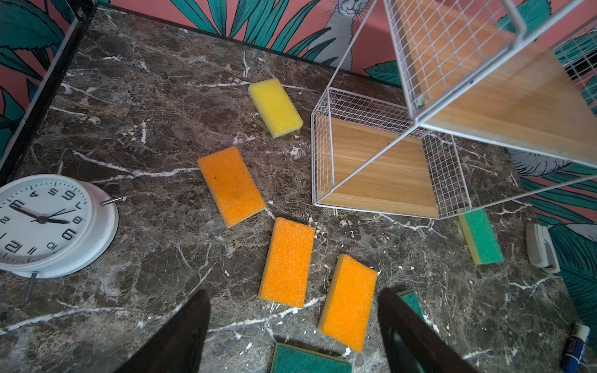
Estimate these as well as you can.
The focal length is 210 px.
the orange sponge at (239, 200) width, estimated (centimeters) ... 6.6
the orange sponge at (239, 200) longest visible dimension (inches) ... 4.5
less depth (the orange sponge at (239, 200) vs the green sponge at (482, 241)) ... orange sponge
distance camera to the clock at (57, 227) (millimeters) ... 242
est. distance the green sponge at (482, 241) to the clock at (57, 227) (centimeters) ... 73.5
